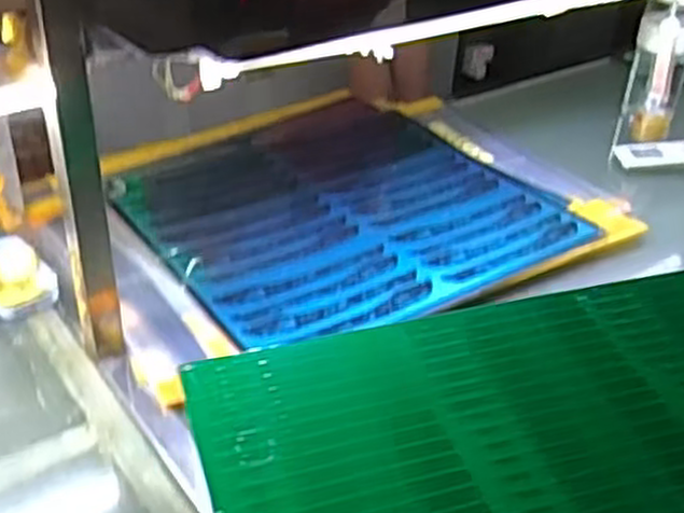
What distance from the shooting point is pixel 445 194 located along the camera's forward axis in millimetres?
1014

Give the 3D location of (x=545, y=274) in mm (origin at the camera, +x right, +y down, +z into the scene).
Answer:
(219, 19, 901)

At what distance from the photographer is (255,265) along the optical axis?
88.7 cm

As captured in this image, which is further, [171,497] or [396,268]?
[396,268]

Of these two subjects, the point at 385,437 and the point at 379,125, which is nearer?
the point at 385,437

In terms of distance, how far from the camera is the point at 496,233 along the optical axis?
95.1 centimetres

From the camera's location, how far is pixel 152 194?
1005 millimetres

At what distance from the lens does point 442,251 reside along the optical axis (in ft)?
3.01

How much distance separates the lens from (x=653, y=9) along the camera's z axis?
1.15 meters

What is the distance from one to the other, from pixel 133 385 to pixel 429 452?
0.991 feet

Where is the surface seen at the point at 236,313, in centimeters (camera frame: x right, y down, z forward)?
(-10.2, 5.5, 80.9)

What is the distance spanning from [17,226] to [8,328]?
166mm

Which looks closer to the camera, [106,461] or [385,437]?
[385,437]

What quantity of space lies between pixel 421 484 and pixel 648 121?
0.80 m

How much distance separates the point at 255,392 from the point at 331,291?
26.4 cm

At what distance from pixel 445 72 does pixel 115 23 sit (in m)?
0.92

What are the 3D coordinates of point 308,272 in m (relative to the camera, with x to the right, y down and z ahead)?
(-0.035, 0.016, 0.872)

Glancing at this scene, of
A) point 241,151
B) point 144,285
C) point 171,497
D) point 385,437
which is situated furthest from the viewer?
point 241,151

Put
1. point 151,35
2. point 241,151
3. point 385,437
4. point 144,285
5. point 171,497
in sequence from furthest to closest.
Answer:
1. point 151,35
2. point 241,151
3. point 144,285
4. point 171,497
5. point 385,437

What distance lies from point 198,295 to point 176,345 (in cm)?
6.4

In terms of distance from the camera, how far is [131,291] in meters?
0.84

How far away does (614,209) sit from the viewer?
994 mm

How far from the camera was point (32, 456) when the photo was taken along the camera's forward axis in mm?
676
